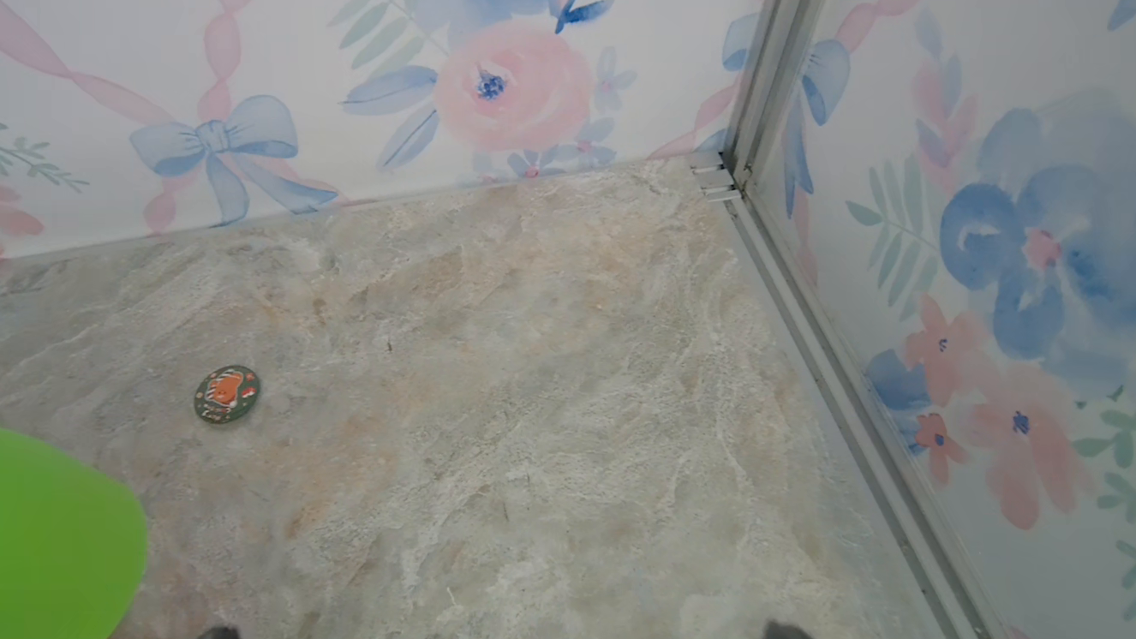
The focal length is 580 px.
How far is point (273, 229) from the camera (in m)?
0.560
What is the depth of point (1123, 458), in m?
0.287
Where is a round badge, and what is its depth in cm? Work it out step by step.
Position in the image: (228, 391)
Edges: (194, 394), (257, 394)
Size in pixels = 257 - 194 = 63 px
Actual size ≈ 4.9 cm
Distance = focal length · actual size / size in pixels = 580 · 4.9 / 63 = 45.1 cm
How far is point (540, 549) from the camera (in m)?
0.382
